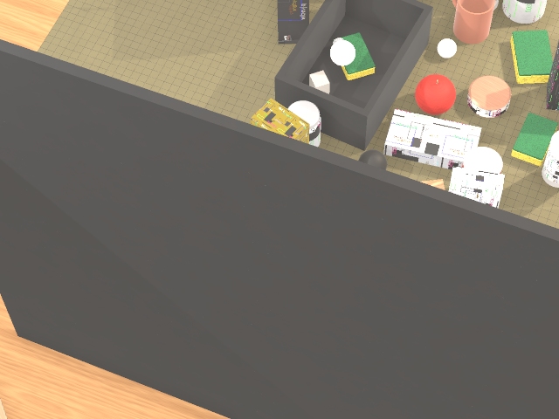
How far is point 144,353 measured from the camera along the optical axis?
3.068 metres

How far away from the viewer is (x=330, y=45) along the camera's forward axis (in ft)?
9.296

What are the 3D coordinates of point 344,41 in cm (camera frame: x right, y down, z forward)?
(13.0, -33.6, 272.7)

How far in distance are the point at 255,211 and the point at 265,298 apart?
1.045ft

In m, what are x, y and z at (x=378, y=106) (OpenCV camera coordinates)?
(0.192, -0.201, 2.652)

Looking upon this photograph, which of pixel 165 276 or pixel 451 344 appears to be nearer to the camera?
pixel 451 344

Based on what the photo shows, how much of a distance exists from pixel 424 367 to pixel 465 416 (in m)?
0.182

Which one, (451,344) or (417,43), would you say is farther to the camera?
(417,43)

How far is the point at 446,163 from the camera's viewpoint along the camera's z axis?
266.5cm

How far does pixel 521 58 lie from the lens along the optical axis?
2774mm

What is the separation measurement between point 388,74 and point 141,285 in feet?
2.138

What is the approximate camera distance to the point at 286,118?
255.0cm

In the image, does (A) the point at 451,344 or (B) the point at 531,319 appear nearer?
(B) the point at 531,319

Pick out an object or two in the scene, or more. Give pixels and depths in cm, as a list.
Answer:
- bulb [342,51]: 271.4 cm

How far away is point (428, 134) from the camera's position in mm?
2676

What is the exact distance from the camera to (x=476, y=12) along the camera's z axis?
285.8 cm

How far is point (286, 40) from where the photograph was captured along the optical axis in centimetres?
283.0

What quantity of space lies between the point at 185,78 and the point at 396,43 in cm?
44.4
